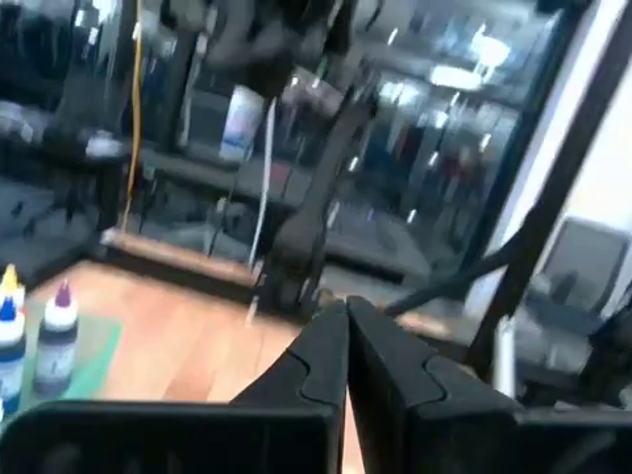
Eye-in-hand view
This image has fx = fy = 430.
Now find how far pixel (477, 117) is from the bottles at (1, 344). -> The real-world distance between the bottles at (1, 344) and pixel (477, 117) is approximately 3.71 m.
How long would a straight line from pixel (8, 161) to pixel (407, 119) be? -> Pixel (407, 119) lies at a distance from pixel (8, 161) of about 3.22 m.
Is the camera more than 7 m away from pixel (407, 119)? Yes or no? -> no
